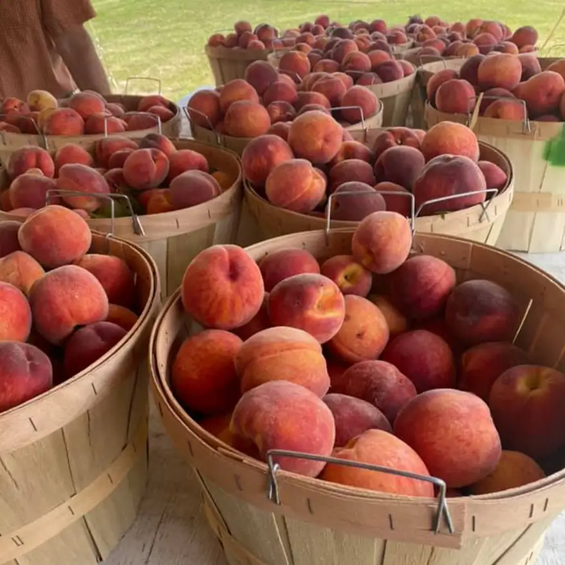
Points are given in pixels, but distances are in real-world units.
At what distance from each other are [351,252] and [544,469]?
1.38 feet

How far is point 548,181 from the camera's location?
1319 millimetres

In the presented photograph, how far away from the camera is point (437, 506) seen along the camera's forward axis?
45cm

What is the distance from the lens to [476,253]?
0.87 meters

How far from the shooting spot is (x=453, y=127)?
3.76ft

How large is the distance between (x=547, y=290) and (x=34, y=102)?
1.56m

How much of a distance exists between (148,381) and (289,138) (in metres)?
0.62

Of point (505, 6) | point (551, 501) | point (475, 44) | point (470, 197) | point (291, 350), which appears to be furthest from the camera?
point (505, 6)

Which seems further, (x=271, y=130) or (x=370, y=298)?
(x=271, y=130)

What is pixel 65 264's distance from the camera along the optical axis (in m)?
0.88

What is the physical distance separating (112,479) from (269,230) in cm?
54

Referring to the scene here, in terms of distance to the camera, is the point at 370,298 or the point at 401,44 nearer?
the point at 370,298

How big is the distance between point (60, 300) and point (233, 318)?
23 cm

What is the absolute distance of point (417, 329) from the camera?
0.83 metres

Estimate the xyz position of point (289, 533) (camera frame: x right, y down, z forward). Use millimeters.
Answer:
(7, 231, 538)

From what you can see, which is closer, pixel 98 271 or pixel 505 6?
pixel 98 271

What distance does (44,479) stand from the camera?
25.4 inches

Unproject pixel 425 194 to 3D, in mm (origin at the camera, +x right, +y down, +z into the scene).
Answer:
(248, -153, 1012)

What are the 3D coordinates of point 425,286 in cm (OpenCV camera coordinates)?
(20, 1, 84)

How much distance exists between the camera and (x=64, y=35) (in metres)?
2.32

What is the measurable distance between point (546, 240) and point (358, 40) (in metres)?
1.21

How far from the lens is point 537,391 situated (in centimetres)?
66

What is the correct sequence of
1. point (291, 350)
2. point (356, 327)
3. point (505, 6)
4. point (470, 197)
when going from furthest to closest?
point (505, 6) > point (470, 197) > point (356, 327) > point (291, 350)
